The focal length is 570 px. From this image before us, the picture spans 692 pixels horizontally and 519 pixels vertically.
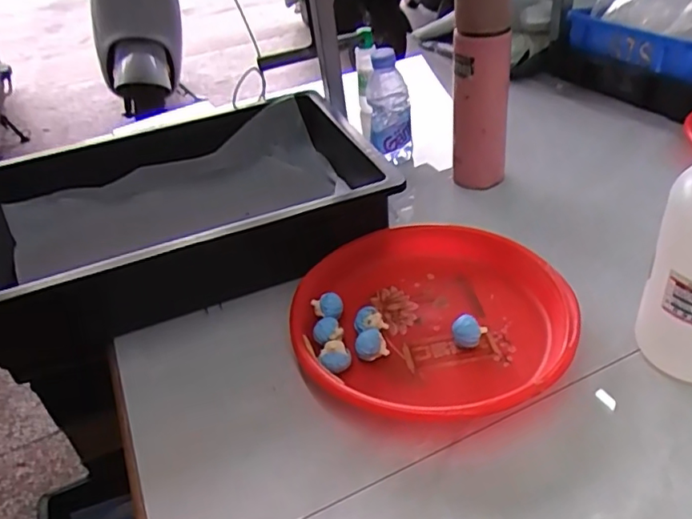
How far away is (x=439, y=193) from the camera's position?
85.6 cm

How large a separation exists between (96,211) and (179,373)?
330 millimetres

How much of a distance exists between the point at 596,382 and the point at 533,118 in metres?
0.54

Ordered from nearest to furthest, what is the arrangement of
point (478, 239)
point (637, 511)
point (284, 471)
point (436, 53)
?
point (637, 511), point (284, 471), point (478, 239), point (436, 53)

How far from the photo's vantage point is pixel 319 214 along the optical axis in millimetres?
572

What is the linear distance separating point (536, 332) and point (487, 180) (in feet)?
0.91

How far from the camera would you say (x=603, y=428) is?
442 mm

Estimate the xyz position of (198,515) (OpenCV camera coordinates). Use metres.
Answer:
(-0.109, 0.188, 0.424)

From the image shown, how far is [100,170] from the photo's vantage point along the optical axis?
742 mm

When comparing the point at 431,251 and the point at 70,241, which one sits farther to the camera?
the point at 70,241

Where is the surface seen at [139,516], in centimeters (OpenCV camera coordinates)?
(-15.2, 19.0, 42.8)

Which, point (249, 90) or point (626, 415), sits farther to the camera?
point (249, 90)

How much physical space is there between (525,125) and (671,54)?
0.22m

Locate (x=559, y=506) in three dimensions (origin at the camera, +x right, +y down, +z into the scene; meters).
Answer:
(0.149, 0.173, 0.395)

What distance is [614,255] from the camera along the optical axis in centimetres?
63.7

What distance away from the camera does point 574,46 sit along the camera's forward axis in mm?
911

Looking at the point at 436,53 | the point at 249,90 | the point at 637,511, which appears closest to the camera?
the point at 637,511

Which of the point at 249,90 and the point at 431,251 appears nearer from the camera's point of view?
the point at 431,251

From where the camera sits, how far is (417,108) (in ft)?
4.22

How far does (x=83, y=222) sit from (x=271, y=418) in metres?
0.44

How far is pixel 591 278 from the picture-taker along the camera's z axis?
63.0 centimetres

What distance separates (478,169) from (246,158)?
32.0cm

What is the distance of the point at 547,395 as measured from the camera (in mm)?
473
